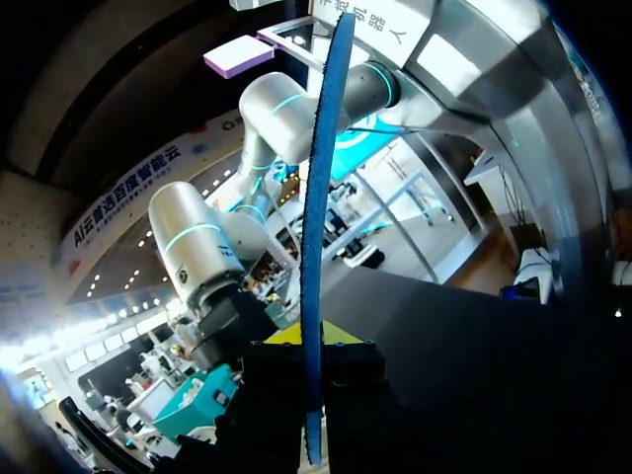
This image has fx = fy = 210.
Prompt: Work out whether pixel (156, 356) or the insole at (316, 238) is the more distant one.
Response: Pixel (156, 356)

Prompt: Work out whether pixel (310, 386) or pixel (451, 239) is the more distant one.
Response: Pixel (451, 239)

Prompt: Work out whether pixel (202, 215) or pixel (365, 273) is the more distant one.
Response: Pixel (365, 273)

Prompt: Work out whether pixel (481, 273) or pixel (435, 274) is the more distant one.
Response: Pixel (435, 274)

